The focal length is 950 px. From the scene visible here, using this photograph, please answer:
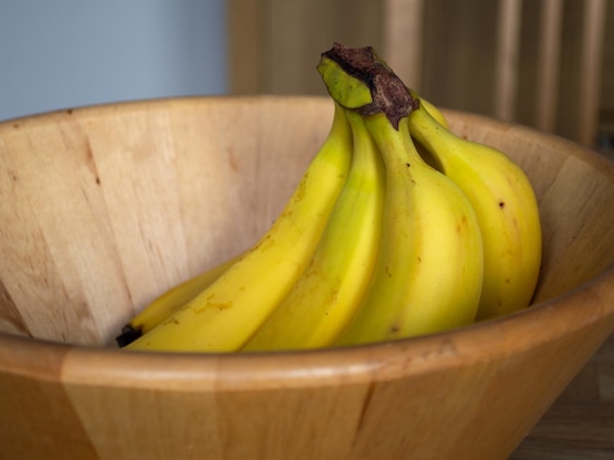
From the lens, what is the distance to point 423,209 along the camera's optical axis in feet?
1.40

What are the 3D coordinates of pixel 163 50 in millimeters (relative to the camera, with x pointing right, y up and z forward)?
(-238, 298, 1568)

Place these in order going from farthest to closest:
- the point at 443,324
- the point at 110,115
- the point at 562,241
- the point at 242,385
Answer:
the point at 110,115
the point at 562,241
the point at 443,324
the point at 242,385

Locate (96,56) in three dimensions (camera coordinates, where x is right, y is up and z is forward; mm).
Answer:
(-338, 278, 1524)

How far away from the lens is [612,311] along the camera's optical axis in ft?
1.01

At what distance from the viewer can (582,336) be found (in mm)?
301

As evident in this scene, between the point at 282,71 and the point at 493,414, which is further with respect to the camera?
the point at 282,71

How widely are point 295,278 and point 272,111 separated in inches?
6.6

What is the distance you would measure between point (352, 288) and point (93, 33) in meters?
1.17

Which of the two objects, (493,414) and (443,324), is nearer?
(493,414)

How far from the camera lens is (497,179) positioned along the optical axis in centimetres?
48

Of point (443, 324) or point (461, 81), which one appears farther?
point (461, 81)

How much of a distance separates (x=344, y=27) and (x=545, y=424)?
1094 millimetres

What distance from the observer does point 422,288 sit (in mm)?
407

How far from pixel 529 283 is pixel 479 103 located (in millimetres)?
1268

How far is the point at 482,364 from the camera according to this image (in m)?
0.27

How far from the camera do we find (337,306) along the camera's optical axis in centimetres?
45

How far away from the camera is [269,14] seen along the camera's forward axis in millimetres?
1563

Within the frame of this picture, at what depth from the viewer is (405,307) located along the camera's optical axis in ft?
1.32

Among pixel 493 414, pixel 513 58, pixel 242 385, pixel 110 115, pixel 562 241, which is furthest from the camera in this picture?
pixel 513 58

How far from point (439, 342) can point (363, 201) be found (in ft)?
0.68

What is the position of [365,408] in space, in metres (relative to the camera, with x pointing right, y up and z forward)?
(0.02, -0.05, 0.27)

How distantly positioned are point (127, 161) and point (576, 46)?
136 cm
